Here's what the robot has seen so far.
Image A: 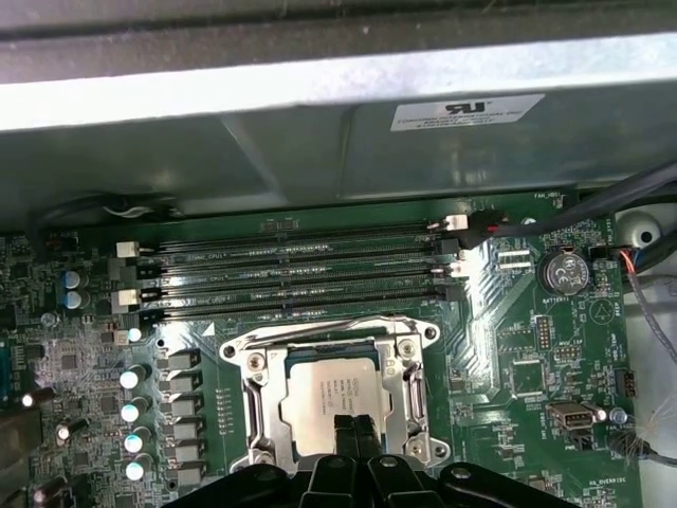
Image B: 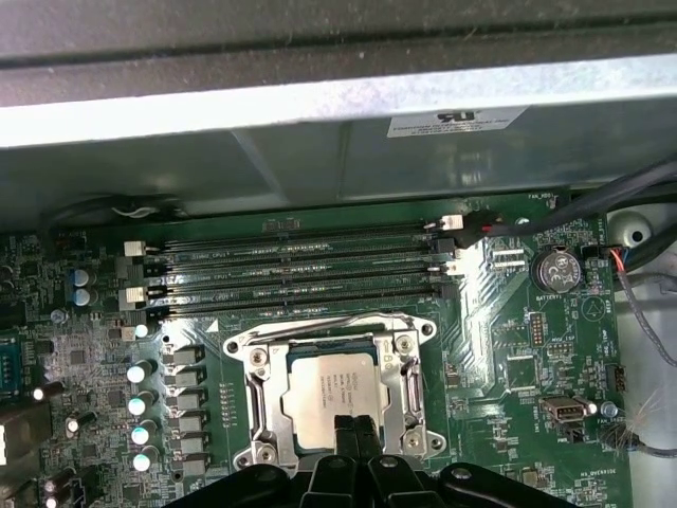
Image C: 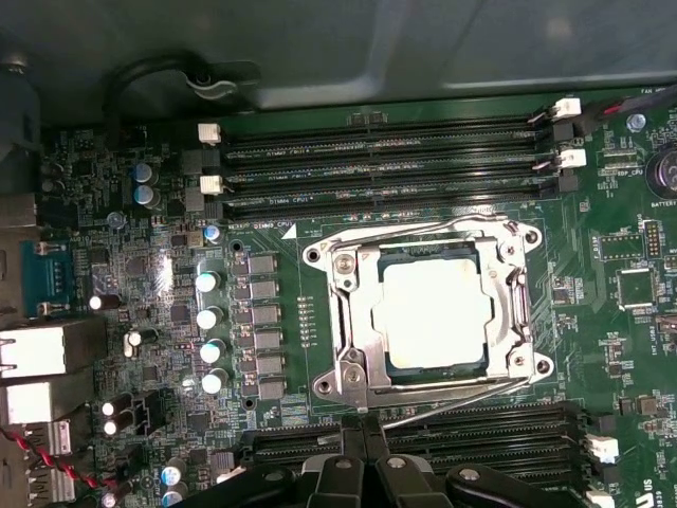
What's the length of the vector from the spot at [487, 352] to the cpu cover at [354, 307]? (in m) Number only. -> 0.058
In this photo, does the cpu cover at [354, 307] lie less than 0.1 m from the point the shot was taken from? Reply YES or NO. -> NO.
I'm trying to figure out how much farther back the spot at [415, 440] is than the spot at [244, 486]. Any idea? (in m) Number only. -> 0.076
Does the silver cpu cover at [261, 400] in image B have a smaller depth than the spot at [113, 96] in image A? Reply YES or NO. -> NO.
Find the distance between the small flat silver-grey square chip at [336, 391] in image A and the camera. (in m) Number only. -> 0.188
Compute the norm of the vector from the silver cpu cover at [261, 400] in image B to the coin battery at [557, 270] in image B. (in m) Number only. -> 0.155
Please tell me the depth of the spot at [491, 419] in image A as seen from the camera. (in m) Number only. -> 0.198
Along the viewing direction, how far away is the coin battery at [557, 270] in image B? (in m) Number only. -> 0.201
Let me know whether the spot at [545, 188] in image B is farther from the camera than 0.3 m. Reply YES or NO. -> NO.
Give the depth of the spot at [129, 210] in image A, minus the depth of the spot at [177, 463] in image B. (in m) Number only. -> -0.029
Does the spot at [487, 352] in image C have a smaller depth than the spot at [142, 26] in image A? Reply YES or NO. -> NO.
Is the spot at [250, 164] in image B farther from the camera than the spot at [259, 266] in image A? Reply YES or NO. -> NO.
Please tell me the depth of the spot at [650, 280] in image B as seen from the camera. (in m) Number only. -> 0.225
